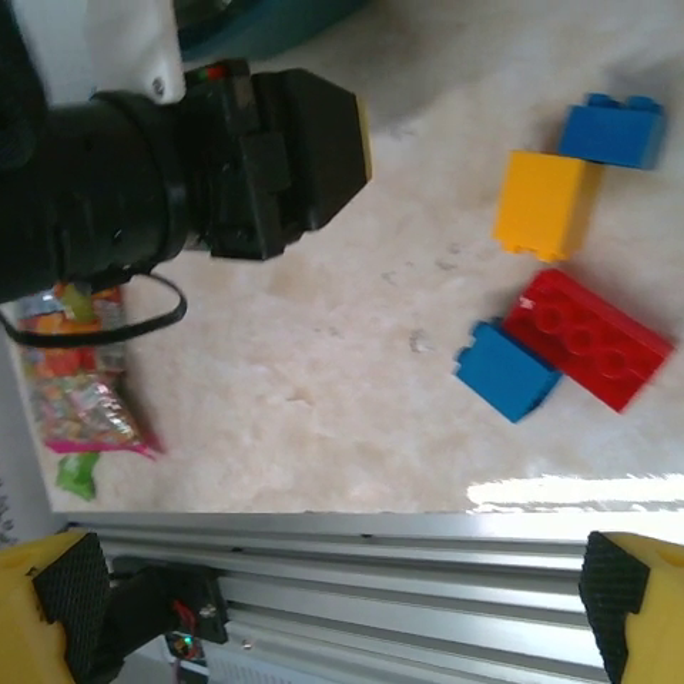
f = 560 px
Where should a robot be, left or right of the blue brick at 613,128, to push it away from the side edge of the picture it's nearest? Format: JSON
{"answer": "right"}

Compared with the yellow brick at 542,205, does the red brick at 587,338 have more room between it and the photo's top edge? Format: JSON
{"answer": "yes"}

